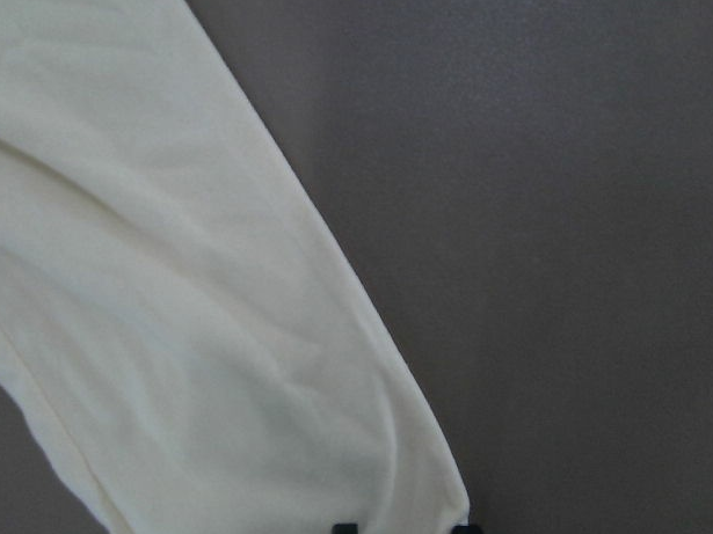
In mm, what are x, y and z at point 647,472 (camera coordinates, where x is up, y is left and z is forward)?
(-58, -82, 151)

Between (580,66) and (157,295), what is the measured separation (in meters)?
0.139

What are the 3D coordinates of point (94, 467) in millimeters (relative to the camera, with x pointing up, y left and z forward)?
(-62, 81, 167)

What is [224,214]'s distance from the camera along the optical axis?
161 millimetres

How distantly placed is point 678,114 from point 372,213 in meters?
0.089

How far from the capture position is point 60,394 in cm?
16.7

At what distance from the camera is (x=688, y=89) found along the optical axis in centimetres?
14.8

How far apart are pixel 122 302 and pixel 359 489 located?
0.089 m

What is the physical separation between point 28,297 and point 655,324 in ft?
0.612

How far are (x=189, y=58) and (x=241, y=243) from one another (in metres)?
0.058

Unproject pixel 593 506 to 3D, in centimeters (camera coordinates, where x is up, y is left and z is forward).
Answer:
(-6.9, -6.8, 15.3)

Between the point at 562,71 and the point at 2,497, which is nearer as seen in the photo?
the point at 562,71

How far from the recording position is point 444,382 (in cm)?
15.6

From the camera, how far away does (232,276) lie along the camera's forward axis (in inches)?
6.29

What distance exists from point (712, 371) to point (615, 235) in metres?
0.046

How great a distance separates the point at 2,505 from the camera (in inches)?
6.80

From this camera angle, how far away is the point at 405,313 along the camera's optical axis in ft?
0.516

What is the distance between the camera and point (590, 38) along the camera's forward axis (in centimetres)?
15.0

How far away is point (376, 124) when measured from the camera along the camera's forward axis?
157 mm
